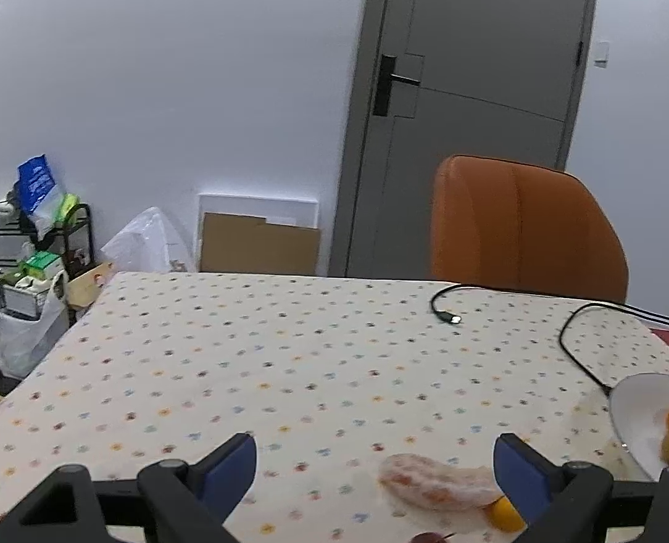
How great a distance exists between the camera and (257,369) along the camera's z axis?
1.221ft

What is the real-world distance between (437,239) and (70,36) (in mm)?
1717

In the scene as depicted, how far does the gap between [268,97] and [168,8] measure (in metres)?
0.548

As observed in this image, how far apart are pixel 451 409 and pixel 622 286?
62.8 centimetres

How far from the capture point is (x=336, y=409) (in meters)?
0.335

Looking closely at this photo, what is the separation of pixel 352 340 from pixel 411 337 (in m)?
0.060

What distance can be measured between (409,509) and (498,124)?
1.669m

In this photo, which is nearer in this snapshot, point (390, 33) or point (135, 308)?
point (135, 308)

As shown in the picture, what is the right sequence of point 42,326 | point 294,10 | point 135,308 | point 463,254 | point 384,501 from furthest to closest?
1. point 294,10
2. point 42,326
3. point 463,254
4. point 135,308
5. point 384,501

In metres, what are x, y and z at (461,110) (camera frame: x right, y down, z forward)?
(0.461, -0.621, 1.619)

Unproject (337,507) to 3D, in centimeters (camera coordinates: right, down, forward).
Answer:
(0.0, 13.9, 24.8)

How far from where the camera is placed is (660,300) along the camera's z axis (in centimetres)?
108.8

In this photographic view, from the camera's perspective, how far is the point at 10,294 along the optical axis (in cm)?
136.5

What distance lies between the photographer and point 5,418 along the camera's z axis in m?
0.271

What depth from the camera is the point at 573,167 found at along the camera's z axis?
1624mm

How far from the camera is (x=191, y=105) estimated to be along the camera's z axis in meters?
1.587

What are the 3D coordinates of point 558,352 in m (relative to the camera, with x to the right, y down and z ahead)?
(0.240, 0.082, 0.445)

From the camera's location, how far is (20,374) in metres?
1.377

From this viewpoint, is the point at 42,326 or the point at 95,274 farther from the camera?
the point at 95,274

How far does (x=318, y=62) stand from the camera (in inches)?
61.25

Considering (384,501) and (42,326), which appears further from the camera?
(42,326)

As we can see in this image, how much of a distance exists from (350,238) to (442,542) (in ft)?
5.276

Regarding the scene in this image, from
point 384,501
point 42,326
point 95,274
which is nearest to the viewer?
point 384,501
